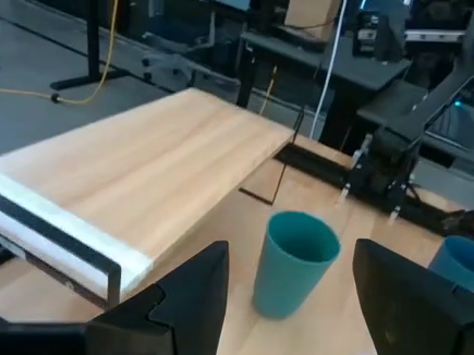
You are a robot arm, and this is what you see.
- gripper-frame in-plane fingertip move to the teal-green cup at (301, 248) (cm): right 4.7 and down 15.4
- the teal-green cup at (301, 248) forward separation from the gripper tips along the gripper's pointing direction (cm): 30.1
